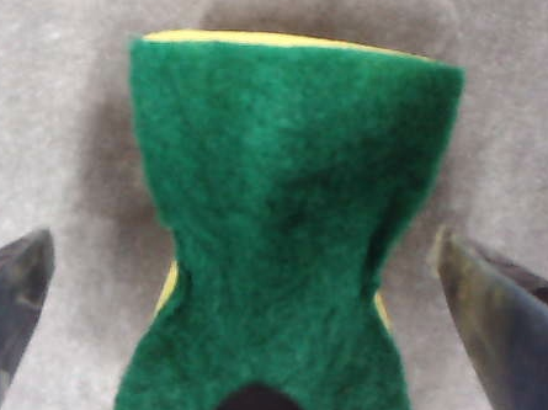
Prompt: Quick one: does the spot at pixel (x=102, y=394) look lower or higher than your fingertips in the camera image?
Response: lower

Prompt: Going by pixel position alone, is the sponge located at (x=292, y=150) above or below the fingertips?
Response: above

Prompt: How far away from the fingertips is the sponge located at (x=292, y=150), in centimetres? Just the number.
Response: 4.0

